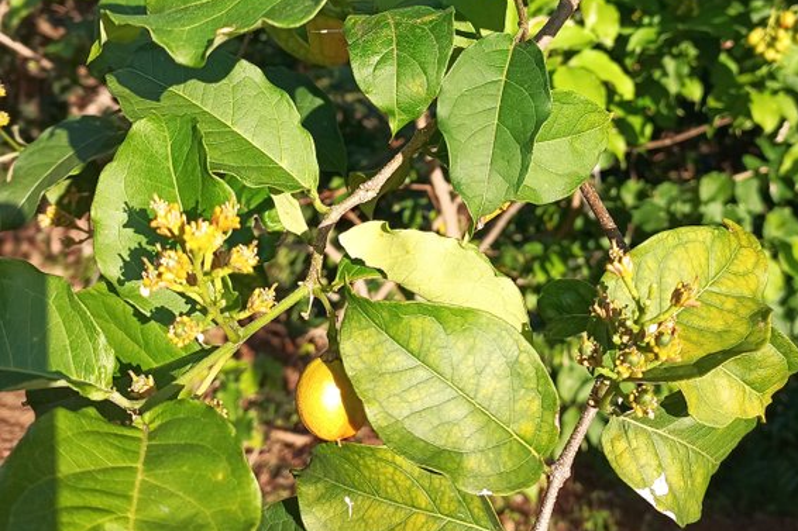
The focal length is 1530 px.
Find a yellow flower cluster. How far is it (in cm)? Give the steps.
Pixel: (202, 268)
Edges: (169, 200), (233, 333)
Apparent size = √((233 - 169)² + (333 - 200)²) = 148 px
True size ≈ 4.6 cm
Depth = focal length · true size / apparent size = 1530 · 4.6 / 148 = 47.6 cm
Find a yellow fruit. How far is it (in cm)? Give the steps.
Pixel: (329, 402)
Edges: (313, 359), (343, 440)
Apparent size = √((343 - 313)² + (440 - 359)²) = 86 px
True size ≈ 2.9 cm
Depth = focal length · true size / apparent size = 1530 · 2.9 / 86 = 51.6 cm
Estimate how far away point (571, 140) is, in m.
0.518
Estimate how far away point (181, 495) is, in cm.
40.7
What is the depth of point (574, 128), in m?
0.520
